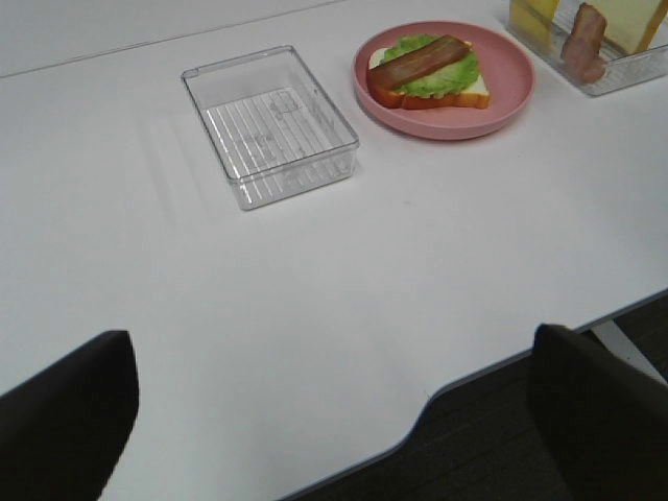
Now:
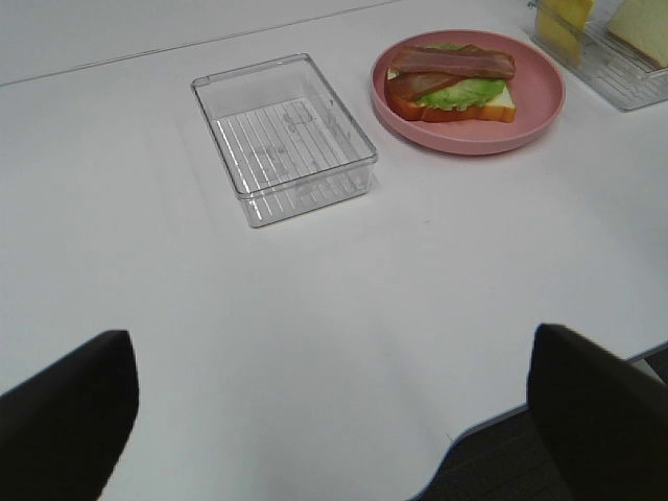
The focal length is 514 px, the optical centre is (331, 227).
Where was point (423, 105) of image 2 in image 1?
[402, 94]
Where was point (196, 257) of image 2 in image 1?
[191, 239]
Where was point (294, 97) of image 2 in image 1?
[280, 87]
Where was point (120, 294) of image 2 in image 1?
[120, 274]
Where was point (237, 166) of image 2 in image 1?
[227, 153]
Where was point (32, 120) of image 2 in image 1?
[28, 112]
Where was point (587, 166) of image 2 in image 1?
[555, 148]
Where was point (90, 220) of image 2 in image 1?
[88, 206]
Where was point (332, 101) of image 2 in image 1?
[316, 91]
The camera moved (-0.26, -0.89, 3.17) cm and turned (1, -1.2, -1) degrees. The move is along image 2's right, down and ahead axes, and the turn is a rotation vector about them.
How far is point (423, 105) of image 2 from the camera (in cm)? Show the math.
Match in image 1: (402, 94)
Lens distortion: small
Without the rotation = (402, 94) rotated by (-1, 1.2, 1) degrees = (415, 104)
Disparity in x = 415 - 423 = -8 px, too small to triangulate
Depth ≈ 55.0 cm
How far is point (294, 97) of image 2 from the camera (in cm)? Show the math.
Match in image 1: (280, 87)
Lens distortion: small
Without the rotation = (280, 87) rotated by (-1, 1.2, 1) degrees = (293, 96)
Disparity in x = 293 - 294 = -1 px, too small to triangulate
Depth ≈ 60.1 cm
